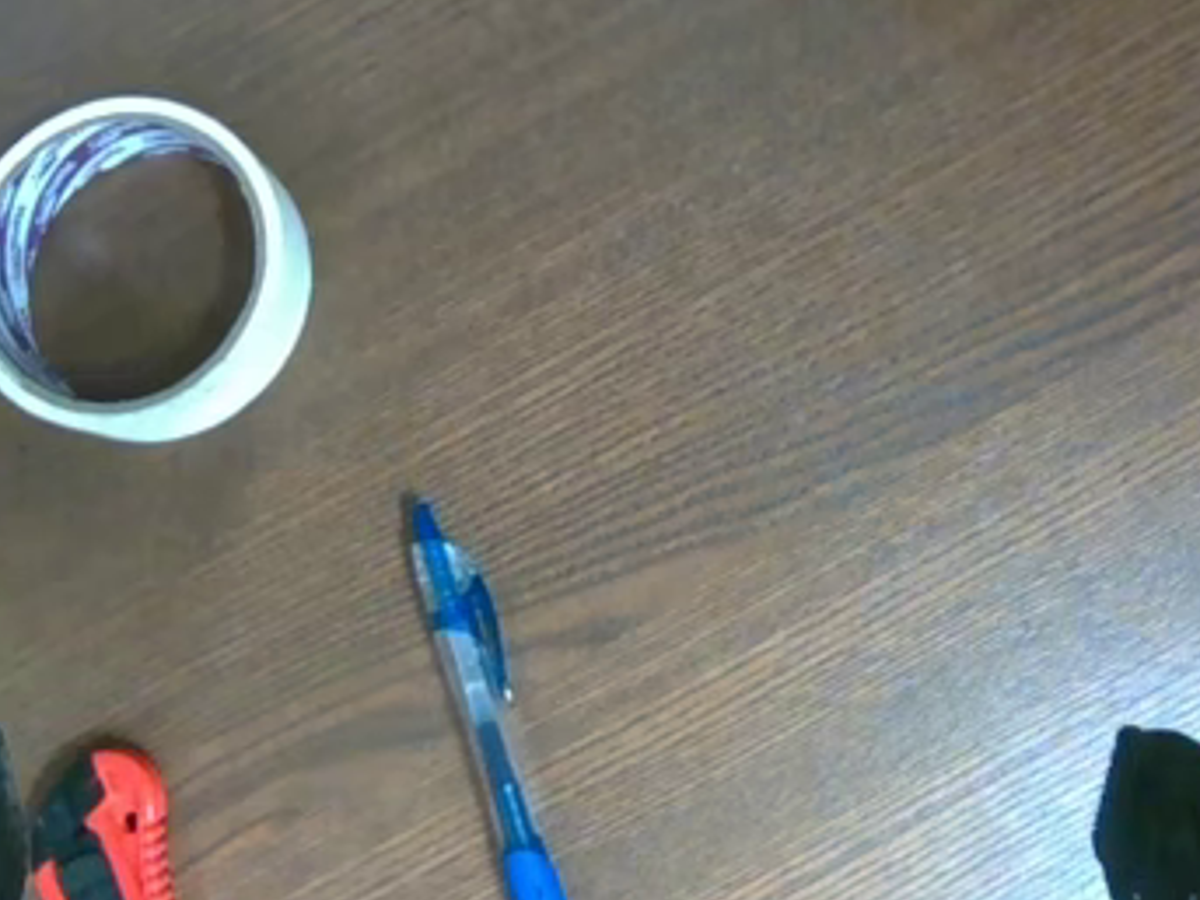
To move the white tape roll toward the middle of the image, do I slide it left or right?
Right
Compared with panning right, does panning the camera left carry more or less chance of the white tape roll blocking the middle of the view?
More
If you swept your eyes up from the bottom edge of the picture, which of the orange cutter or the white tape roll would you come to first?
The orange cutter
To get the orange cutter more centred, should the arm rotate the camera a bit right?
No
